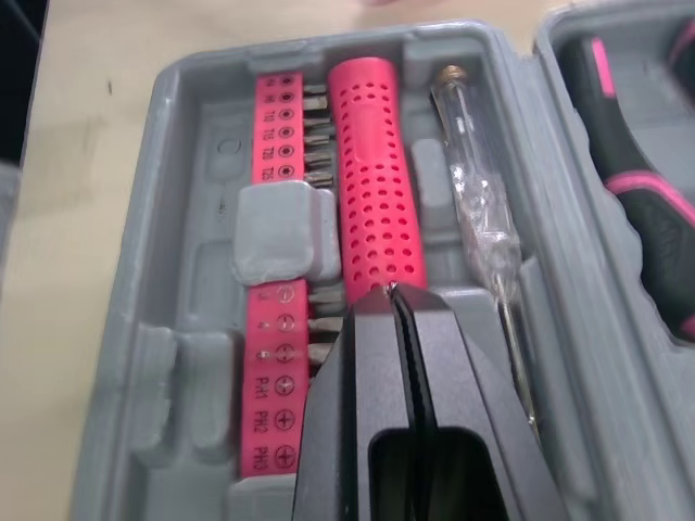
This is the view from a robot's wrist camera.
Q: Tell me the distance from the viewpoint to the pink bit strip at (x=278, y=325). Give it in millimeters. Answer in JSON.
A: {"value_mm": 108}
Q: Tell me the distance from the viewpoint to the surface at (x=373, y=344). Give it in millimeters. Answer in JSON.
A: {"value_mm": 68}
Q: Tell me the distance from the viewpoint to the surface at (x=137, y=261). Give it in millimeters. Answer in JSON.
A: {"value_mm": 115}
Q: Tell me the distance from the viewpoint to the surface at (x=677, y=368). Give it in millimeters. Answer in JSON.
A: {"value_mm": 94}
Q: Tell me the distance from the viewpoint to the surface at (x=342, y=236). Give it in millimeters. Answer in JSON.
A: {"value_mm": 119}
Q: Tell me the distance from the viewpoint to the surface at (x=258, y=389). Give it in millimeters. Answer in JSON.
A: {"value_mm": 103}
